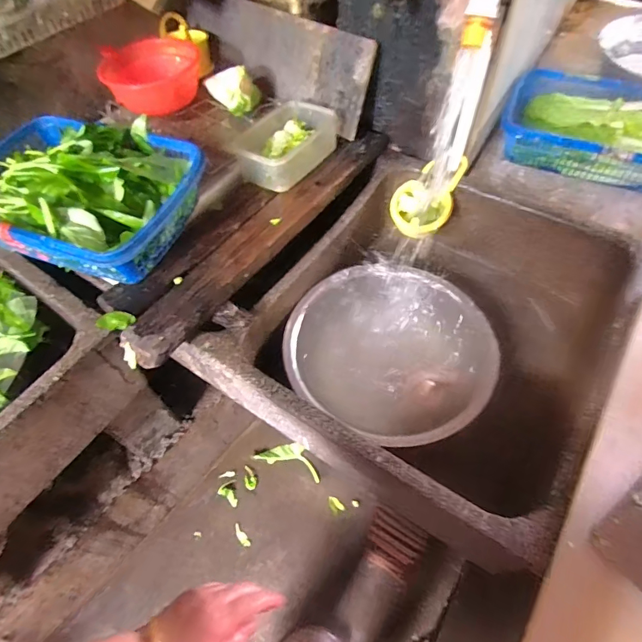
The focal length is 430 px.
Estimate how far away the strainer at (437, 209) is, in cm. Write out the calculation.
Opposite edges: (394, 225), (468, 164)
True size ≈ 18.7 cm
Apparent size = √((468 − 394)² + (225 − 164)²) = 96 px
Distance = focal length × true size / apparent size = 430 × 18.7 / 96 = 83.8 cm
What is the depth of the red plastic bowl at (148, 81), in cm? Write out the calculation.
Opposite edges: (97, 76), (199, 76)
True size ≈ 20.5 cm
Apparent size = 199 − 97 = 102 px
Distance = focal length × true size / apparent size = 430 × 20.5 / 102 = 86.4 cm
